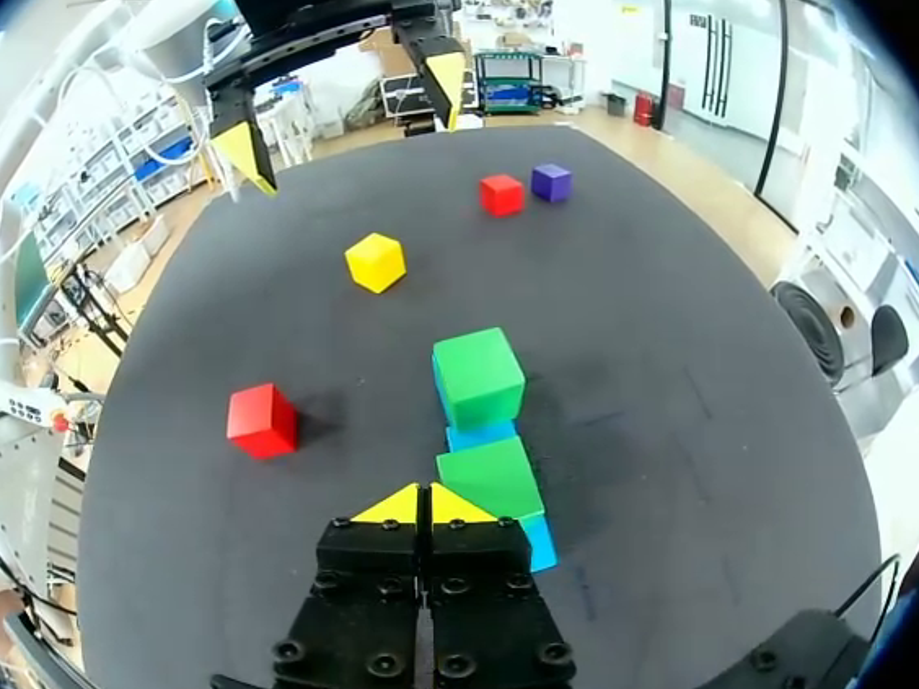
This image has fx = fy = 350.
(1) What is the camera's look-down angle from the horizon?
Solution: 51°.
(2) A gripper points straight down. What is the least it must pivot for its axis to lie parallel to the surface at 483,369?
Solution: 88°.
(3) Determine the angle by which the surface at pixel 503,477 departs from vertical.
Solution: 88°.
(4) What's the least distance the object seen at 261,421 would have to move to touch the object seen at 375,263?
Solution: 0.108 meters.
